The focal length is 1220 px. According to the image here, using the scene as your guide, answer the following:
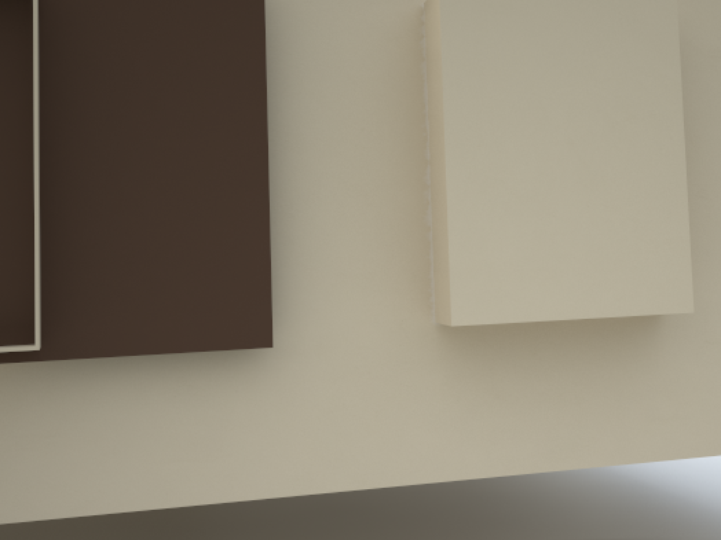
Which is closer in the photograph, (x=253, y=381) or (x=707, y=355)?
(x=253, y=381)

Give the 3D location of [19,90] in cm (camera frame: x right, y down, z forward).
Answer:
(-127, -68, 467)

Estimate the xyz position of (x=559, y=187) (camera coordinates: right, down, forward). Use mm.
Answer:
(809, -334, 4915)

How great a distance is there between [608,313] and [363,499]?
160 inches

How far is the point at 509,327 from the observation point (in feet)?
16.9

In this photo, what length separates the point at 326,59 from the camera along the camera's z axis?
501 centimetres

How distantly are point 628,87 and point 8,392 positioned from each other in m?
2.71

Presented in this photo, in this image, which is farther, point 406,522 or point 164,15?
point 406,522

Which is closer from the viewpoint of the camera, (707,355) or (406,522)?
(707,355)

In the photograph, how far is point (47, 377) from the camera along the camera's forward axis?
15.8 ft

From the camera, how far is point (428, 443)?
5091 millimetres

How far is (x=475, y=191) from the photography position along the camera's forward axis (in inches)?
191

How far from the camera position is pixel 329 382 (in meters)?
5.02

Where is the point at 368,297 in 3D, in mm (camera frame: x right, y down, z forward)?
(34, 110, 5046)

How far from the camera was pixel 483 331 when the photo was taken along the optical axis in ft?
16.9

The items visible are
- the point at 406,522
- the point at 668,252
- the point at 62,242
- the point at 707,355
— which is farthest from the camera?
the point at 406,522

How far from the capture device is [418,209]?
509cm

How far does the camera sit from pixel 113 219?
473 centimetres

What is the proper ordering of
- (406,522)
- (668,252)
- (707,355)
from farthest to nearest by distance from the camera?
(406,522), (707,355), (668,252)

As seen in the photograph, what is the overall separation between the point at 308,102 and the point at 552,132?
101 cm

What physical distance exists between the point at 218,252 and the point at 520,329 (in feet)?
4.33

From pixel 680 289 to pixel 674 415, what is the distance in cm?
63

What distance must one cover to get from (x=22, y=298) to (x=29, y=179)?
0.44 metres
